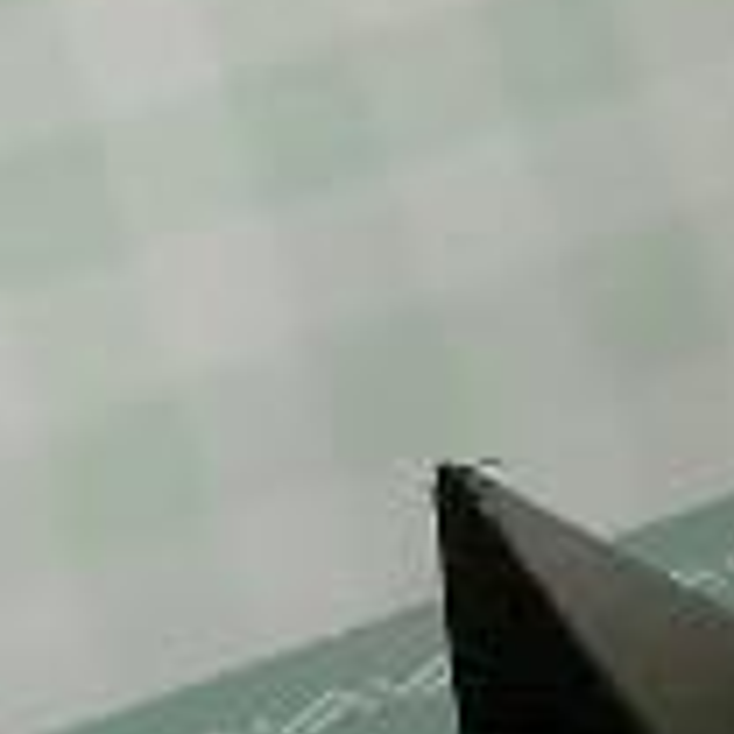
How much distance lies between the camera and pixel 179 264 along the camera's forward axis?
0.47 metres

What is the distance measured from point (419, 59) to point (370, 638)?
0.532 feet

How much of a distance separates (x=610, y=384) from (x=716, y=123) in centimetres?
8.1

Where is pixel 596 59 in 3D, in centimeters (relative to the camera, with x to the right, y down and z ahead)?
(6.5, -8.8, 48.9)

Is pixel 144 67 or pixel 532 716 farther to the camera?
pixel 144 67

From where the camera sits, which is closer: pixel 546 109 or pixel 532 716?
pixel 532 716

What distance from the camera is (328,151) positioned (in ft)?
1.56

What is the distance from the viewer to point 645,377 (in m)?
0.49

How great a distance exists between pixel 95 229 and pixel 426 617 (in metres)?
0.14

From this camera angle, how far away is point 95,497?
463 mm

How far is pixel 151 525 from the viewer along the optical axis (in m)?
0.47

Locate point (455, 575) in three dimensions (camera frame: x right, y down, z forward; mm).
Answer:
(6, 15, 124)

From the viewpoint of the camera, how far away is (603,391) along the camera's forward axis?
48.6 cm

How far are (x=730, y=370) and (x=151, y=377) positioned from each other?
0.16m

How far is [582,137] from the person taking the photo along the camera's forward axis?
0.49 meters

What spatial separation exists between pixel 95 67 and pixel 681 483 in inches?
7.90

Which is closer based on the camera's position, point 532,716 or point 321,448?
point 532,716

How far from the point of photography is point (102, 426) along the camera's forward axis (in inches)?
18.27

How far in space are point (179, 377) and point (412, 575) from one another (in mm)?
84

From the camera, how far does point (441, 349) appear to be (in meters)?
0.48

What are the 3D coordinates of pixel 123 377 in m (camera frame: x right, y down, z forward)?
(-0.067, 0.003, 0.465)
